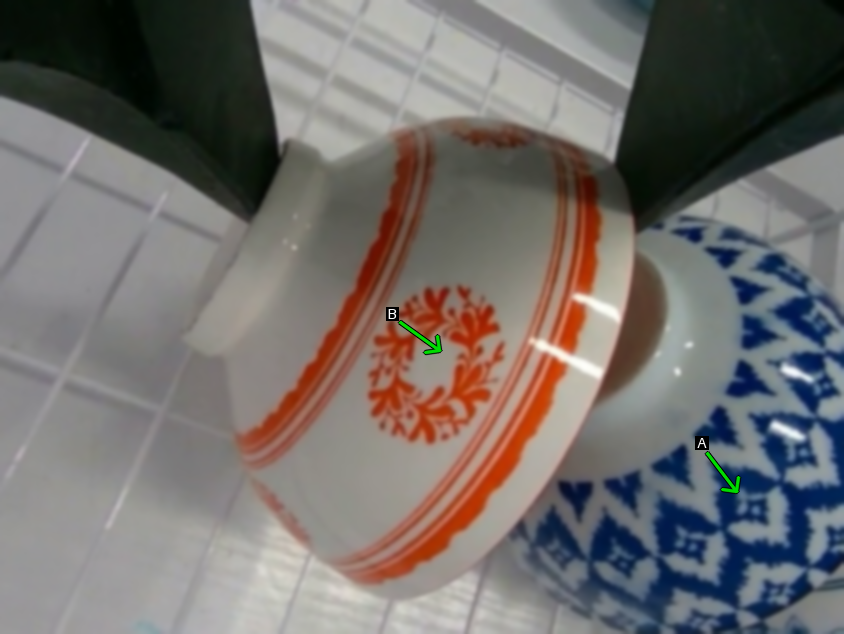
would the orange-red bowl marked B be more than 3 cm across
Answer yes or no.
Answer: Yes.
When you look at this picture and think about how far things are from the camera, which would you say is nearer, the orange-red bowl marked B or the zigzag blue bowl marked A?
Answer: The orange-red bowl.
